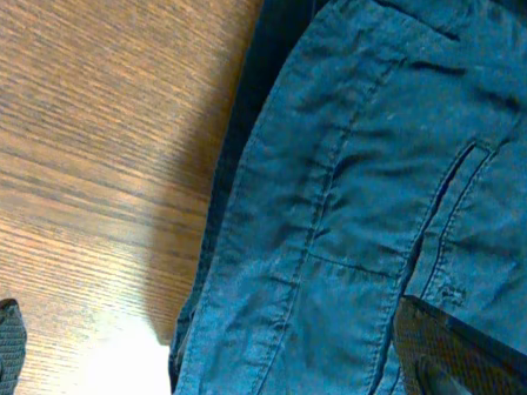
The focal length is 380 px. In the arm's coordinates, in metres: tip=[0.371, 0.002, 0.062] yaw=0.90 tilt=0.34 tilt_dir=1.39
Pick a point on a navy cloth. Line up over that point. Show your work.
Navy cloth: pixel (400, 182)
Spot straight below the gripper: (157, 213)
Offset right in the picture ≈ 0.128 m
Offset up in the picture ≈ 0.002 m
Picture right, in the arm's axes = (cos(yaw), sin(yaw)) = (cos(0.90), sin(0.90)) = (0.622, 0.783)
Picture up, in the arm's axes = (-sin(yaw), cos(yaw)) = (-0.783, 0.622)
Move = offset right · picture right + offset up · picture up = 0.128 · (0.622, 0.783) + 0.002 · (-0.783, 0.622) = (0.078, 0.101) m
New position = tip + move = (0.371, 0.002) + (0.078, 0.101) = (0.449, 0.103) m
Length of the move = √(0.078² + 0.101²) = 0.128 m
Already lined up (within 0.02 m)? 0.128 ≥ 0.02, so no
